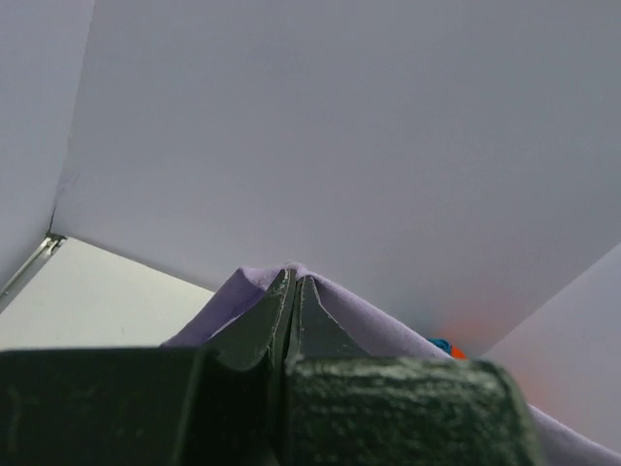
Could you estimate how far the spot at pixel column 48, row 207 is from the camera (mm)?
759

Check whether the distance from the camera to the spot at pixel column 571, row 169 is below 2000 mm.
Yes

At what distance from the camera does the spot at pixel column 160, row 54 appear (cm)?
62.3

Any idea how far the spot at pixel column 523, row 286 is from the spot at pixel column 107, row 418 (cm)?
112.0

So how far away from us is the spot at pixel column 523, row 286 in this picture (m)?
0.984

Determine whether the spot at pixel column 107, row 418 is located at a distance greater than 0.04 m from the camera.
No

